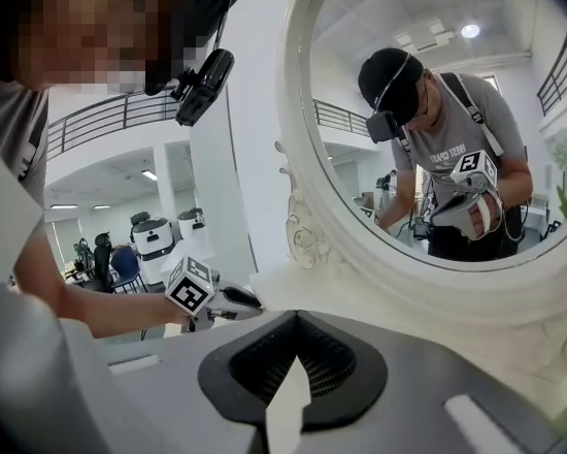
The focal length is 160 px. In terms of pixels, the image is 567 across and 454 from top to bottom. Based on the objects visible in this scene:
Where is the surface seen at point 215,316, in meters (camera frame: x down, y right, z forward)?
(0.175, -0.137, 0.274)

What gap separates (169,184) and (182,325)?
312.9cm

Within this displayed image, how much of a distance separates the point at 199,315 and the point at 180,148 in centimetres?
381.5

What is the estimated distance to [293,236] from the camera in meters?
0.378

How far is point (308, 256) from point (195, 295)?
0.235 meters

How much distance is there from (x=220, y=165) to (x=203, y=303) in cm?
92.0

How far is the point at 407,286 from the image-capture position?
0.148 meters

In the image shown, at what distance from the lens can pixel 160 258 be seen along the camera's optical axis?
1.934 meters

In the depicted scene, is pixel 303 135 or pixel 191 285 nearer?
pixel 191 285

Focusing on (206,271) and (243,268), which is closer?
(206,271)

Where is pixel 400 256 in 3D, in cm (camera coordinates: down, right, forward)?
(3.7, 14.7, 16.4)

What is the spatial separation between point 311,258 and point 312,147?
230mm

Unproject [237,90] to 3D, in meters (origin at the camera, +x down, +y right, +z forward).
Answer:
(-0.735, -0.262, 0.680)

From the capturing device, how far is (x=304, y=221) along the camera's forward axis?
0.324m

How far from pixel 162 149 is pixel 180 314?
3391mm

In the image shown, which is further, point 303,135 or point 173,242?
point 173,242

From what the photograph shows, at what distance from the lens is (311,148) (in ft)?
0.907

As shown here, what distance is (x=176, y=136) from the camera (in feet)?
8.204

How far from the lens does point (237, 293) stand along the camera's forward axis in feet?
1.132

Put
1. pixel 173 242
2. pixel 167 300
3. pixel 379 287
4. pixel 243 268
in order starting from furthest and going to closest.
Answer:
pixel 173 242 > pixel 243 268 > pixel 167 300 > pixel 379 287

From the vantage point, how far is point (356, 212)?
23.3 cm

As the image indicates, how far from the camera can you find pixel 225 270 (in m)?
1.037

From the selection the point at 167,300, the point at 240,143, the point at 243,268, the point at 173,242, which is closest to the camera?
the point at 167,300
